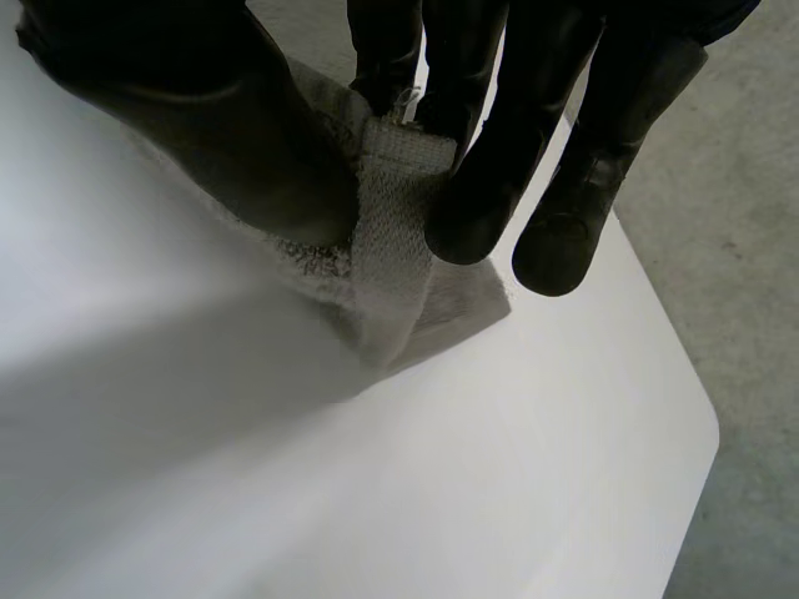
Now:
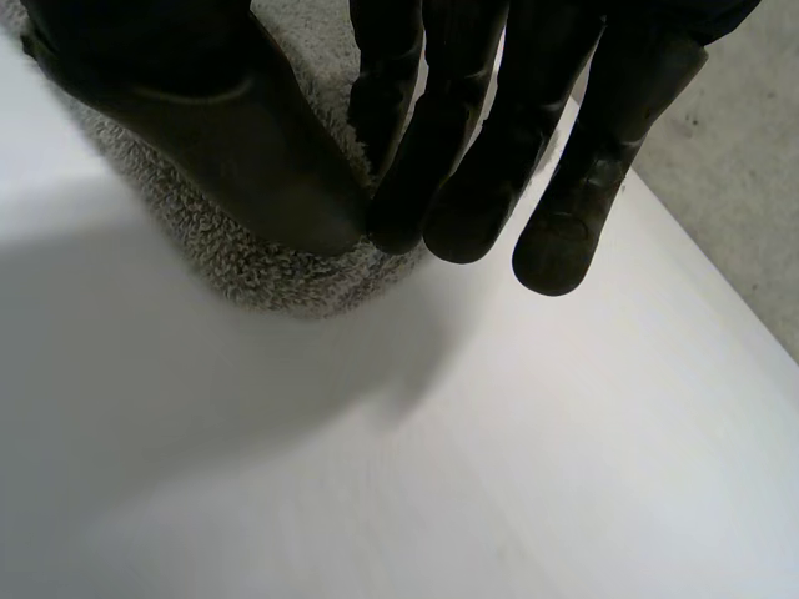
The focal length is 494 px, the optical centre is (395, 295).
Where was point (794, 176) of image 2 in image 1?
[697, 178]
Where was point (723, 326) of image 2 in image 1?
[611, 286]
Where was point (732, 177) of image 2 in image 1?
[654, 171]
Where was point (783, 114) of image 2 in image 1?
[698, 126]
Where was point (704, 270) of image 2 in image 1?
[616, 241]
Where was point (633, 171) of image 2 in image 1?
hidden
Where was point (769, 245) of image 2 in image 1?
[671, 230]
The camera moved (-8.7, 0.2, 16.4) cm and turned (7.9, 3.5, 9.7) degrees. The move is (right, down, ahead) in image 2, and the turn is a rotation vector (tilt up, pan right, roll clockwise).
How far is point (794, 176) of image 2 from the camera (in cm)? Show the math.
Match in image 1: (697, 178)
Lens distortion: small
With the camera's turn undone = (697, 178) rotated by (-7.9, -3.5, -9.7) degrees = (633, 207)
Disparity in x = 633 − 794 = -161 px
Pixels from centre = 633 − 395 = 238 px
Depth = (focal length × move right − pixels from centre × move ahead) ÷ disparity = (494 × (-8.7) − 238 × 16.4) ÷ (-161) = (-4297.8 − 3903.2) ÷ (-161) = -8201 ÷ (-161) = 50.9 cm
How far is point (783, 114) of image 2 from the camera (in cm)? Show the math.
Match in image 1: (698, 126)
Lens distortion: small
With the camera's turn undone = (698, 126) rotated by (-7.9, -3.5, -9.7) degrees = (622, 161)
Disparity in x = 622 − 783 = -161 px
Pixels from centre = 622 − 395 = 227 px
Depth = (focal length × move right − pixels from centre × move ahead) ÷ disparity = (494 × (-8.7) − 227 × 16.4) ÷ (-161) = (-4297.8 − 3722.8) ÷ (-161) = -8020.6 ÷ (-161) = 49.8 cm
